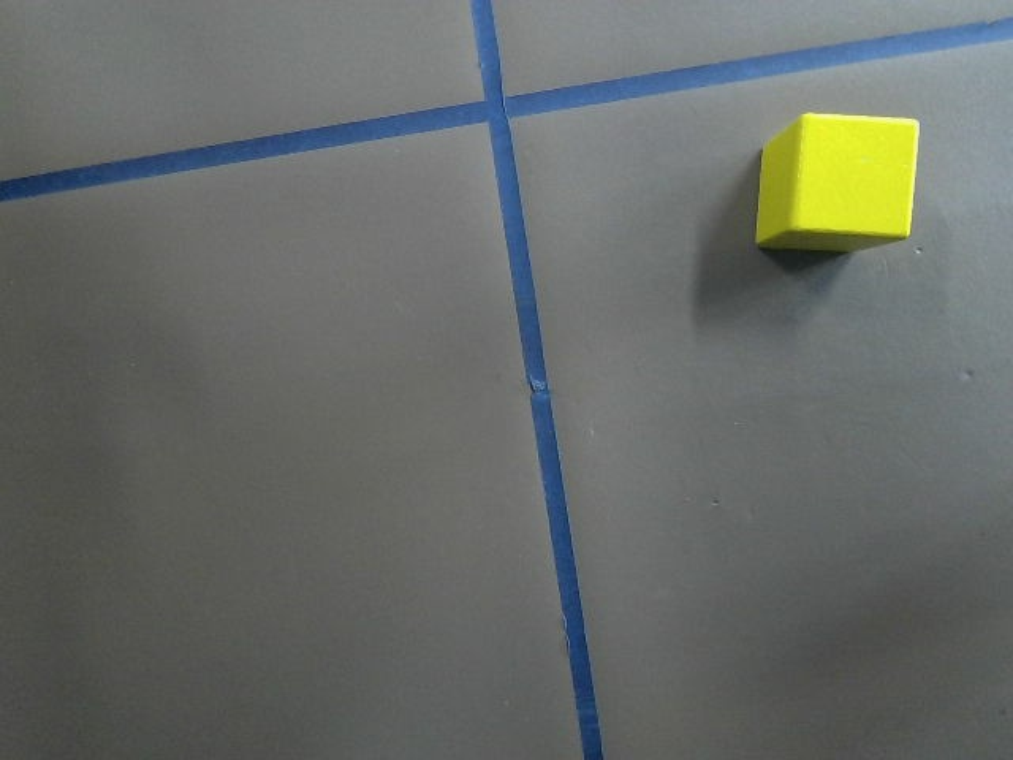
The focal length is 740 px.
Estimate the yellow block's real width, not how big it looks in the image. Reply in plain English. To fit around the yellow block, the fingers should spread 0.065 m.
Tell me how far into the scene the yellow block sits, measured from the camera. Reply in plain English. The yellow block lies at roughly 0.298 m from the camera.
